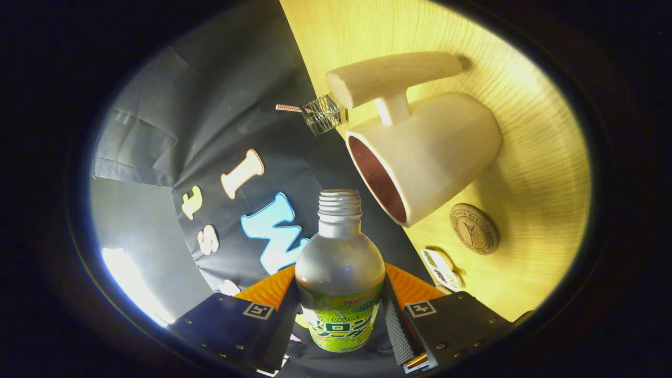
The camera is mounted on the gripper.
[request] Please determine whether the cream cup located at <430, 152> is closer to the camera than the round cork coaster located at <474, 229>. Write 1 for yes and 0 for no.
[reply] 1
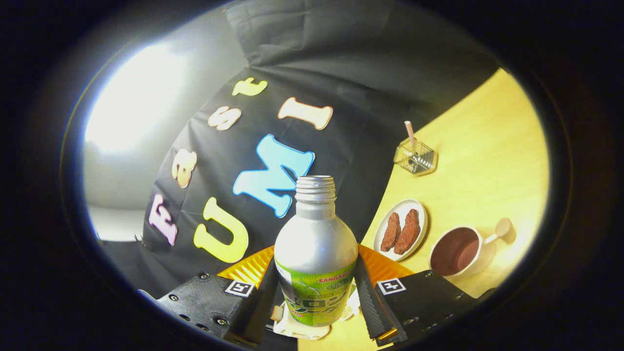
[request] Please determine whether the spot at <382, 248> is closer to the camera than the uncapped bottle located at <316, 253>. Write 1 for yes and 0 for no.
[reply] 0
